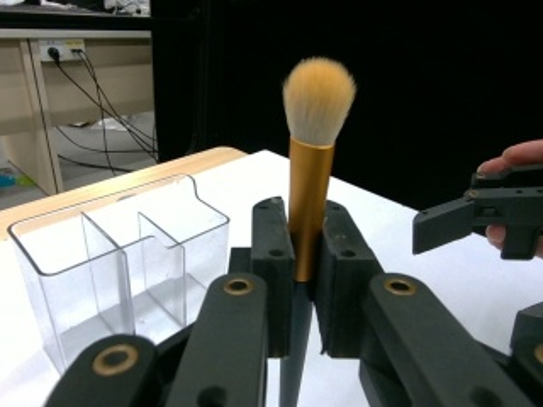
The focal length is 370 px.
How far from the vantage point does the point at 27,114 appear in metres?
1.238

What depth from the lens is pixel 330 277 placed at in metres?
0.081

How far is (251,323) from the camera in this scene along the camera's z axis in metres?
0.061

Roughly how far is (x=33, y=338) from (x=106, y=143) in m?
1.587

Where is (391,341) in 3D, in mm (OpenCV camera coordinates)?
(20, 23, 62)

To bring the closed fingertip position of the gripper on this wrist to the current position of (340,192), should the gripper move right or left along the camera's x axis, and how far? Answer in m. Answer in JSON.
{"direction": "right", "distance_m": 0.084}

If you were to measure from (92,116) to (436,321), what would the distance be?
5.251 feet

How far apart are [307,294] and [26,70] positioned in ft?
4.794

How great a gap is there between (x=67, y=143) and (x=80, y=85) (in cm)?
51.7

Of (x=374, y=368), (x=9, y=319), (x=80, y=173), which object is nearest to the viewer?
(x=374, y=368)

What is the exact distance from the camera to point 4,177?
153.9 cm

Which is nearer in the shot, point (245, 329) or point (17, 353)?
point (245, 329)

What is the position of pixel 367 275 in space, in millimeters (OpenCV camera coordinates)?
(20, 15, 79)

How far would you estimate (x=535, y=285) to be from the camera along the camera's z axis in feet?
1.028

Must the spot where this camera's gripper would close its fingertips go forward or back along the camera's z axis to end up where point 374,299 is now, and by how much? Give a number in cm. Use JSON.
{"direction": "back", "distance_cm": 4.5}

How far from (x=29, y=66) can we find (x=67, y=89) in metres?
0.145

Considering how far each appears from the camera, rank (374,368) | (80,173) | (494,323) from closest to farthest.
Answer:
(374,368) < (494,323) < (80,173)

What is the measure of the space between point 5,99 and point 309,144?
1.445 metres

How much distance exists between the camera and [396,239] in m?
0.386

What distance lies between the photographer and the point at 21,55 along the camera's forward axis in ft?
3.888

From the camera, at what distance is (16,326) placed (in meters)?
0.372

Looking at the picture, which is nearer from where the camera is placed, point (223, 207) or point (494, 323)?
point (494, 323)

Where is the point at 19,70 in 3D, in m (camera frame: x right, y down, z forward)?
(-0.829, -0.439, 1.191)

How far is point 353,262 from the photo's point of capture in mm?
78

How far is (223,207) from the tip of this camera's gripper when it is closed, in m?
0.442

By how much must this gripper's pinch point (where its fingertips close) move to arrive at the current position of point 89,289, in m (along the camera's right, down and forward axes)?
(-0.159, 0.063, 0.188)

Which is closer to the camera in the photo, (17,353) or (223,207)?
(17,353)
